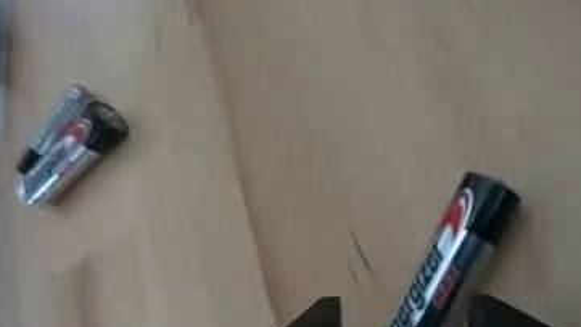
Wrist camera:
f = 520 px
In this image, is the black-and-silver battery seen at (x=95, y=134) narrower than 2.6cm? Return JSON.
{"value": true}
